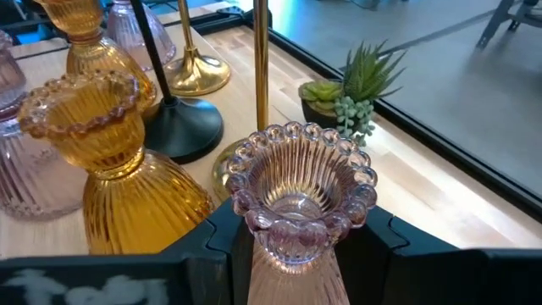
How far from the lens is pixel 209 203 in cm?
15.8

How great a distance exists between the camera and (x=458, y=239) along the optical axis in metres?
0.307

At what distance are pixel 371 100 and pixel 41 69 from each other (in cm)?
37.8

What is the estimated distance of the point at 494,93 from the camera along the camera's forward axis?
1.941m

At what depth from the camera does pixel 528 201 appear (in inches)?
12.77

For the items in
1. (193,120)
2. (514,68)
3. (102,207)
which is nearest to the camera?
(102,207)

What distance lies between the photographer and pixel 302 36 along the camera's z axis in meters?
2.580

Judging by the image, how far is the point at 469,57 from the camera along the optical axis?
90.52 inches

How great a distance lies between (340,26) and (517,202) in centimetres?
274.9

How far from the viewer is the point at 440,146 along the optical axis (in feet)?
1.283

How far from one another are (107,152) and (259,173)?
0.057m

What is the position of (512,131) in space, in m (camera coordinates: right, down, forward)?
(1.494, -0.115, 1.673)

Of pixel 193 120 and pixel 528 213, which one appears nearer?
pixel 193 120

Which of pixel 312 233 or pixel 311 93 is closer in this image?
pixel 312 233

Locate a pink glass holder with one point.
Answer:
(298, 199)

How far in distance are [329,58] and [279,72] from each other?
1.914m

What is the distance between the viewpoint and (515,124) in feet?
5.625

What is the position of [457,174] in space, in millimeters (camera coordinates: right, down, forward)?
(255, 32, 370)
